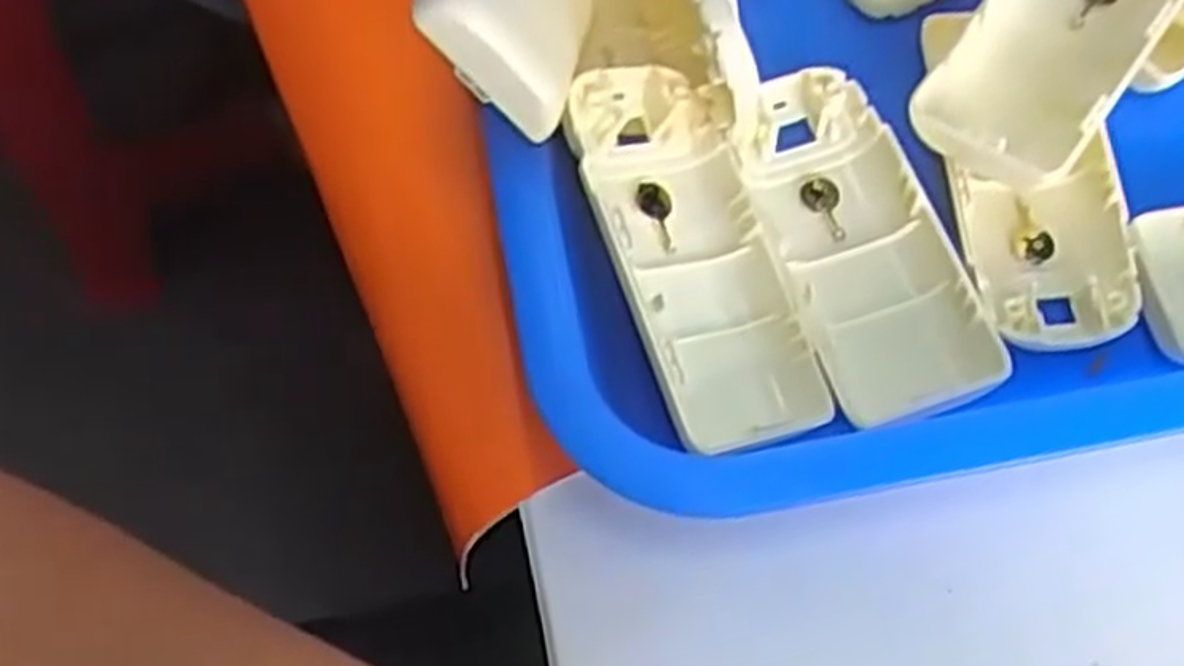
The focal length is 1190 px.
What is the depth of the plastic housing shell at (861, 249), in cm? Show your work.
Edge pixels: (773, 79), (939, 410)
True span ≈ 10.2 cm
Span in pixels = √((939 - 773)² + (410 - 79)²) = 370 px
Depth = focal length · true span / span in pixels = 1190 · 10.2 / 370 = 32.8 cm
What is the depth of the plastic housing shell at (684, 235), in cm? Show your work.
Edge pixels: (621, 67), (762, 445)
True span ≈ 10.4 cm
Span in pixels = √((762 - 621)² + (445 - 67)²) = 403 px
Depth = focal length · true span / span in pixels = 1190 · 10.4 / 403 = 30.7 cm
